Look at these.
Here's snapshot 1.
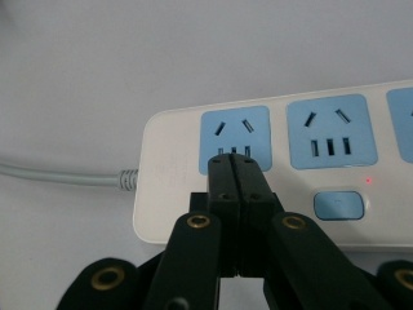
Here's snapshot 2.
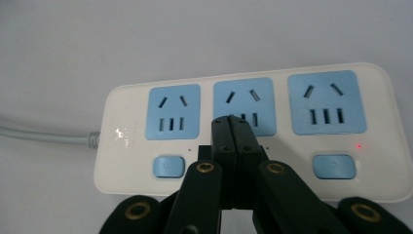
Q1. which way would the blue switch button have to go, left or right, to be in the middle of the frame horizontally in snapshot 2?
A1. Left.

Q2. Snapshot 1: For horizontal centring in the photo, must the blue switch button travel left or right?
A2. Left.

